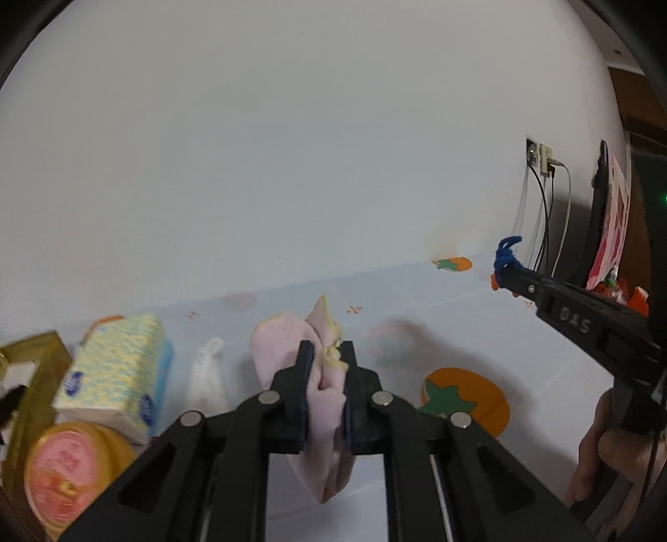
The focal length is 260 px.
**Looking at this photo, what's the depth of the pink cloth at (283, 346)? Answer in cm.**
12.8 cm.

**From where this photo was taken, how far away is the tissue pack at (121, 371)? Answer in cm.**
14.2 cm.

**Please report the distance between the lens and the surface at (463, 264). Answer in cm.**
43.6 cm.

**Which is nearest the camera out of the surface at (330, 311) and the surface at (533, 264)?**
The surface at (330, 311).

